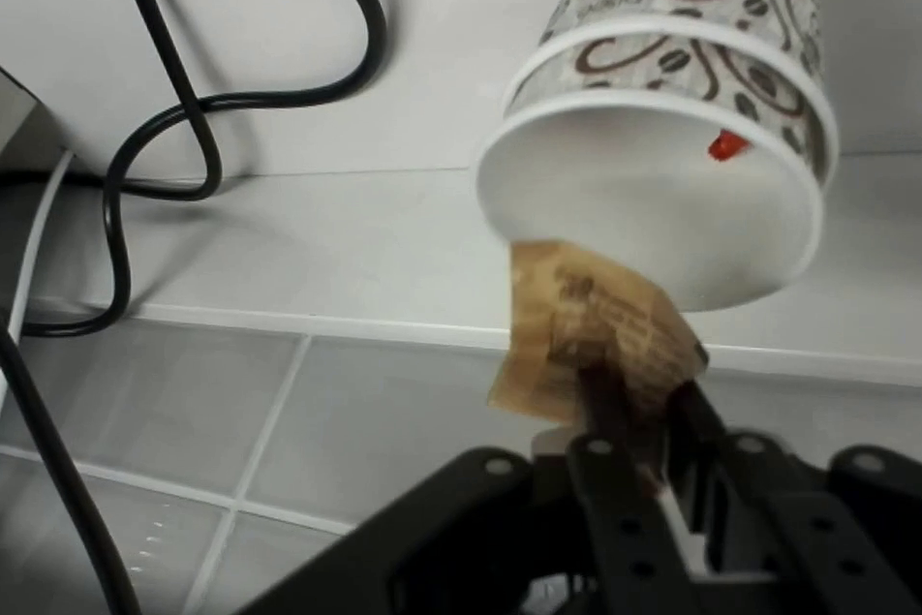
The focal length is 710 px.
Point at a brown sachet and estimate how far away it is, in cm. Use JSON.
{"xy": [595, 317], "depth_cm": 15.3}
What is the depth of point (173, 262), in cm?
45.7
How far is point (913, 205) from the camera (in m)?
0.299
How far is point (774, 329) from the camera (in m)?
0.297
